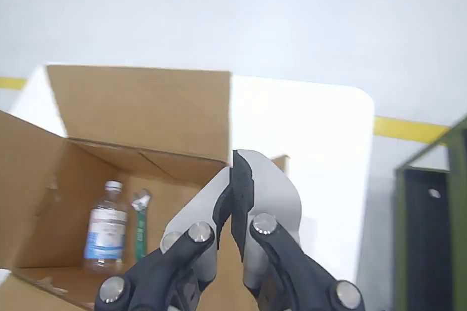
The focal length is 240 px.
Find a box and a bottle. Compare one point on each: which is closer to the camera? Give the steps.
Box: pixel (24, 188), depth ~ 36.7 cm
Bottle: pixel (108, 219), depth ~ 45.7 cm
Depths: 36.7 < 45.7
Closer: box
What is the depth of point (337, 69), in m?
1.237
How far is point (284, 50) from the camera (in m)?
1.340
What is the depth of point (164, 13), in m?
1.623
